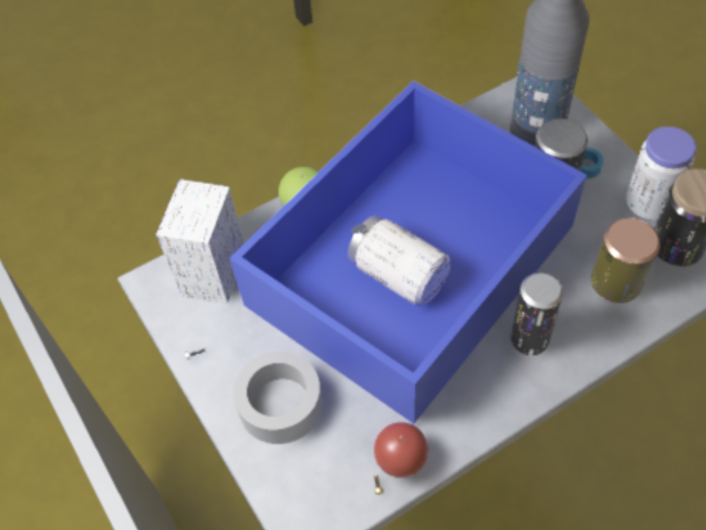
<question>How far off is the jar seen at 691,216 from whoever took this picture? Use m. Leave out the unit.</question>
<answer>1.2</answer>
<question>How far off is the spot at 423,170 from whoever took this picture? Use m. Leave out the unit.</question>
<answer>1.4</answer>
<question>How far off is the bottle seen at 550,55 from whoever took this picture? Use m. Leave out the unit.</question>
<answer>1.2</answer>
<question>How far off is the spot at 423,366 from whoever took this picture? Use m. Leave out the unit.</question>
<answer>1.1</answer>
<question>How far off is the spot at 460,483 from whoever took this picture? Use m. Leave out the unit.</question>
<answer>1.9</answer>
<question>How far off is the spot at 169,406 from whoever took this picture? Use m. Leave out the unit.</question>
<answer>2.0</answer>
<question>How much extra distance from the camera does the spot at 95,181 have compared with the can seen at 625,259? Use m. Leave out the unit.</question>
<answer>1.2</answer>
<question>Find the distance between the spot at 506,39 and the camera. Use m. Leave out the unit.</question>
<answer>2.6</answer>
